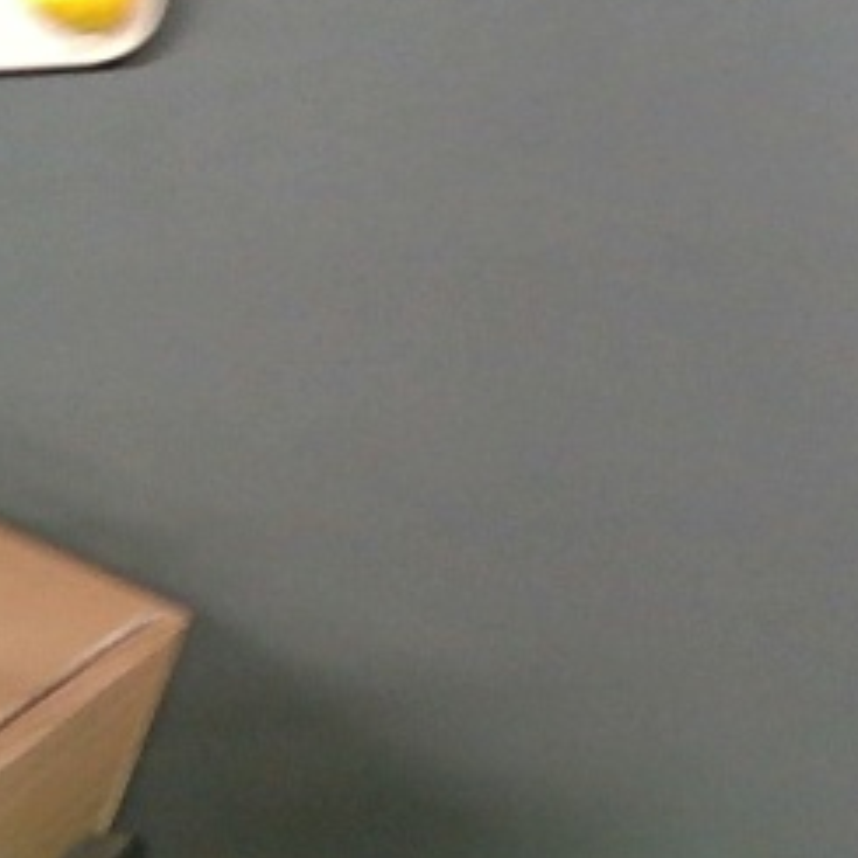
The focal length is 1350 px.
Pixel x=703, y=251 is 0 mm above the table.
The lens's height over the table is 667 mm.
